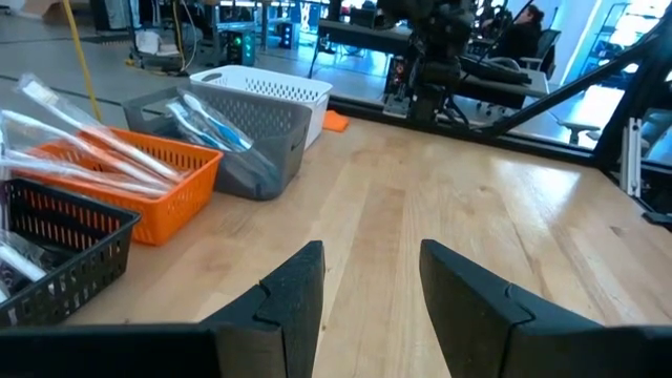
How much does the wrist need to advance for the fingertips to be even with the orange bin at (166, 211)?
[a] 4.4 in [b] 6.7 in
b

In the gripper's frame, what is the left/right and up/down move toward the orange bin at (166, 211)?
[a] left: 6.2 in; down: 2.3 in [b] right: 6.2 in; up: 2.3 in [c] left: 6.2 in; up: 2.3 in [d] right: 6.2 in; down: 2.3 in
a

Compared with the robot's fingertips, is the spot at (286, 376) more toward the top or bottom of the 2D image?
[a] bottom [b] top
a

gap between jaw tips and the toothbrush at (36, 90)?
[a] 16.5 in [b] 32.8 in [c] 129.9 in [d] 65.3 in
a

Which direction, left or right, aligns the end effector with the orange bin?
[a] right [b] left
b

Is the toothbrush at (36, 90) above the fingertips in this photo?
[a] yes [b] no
a

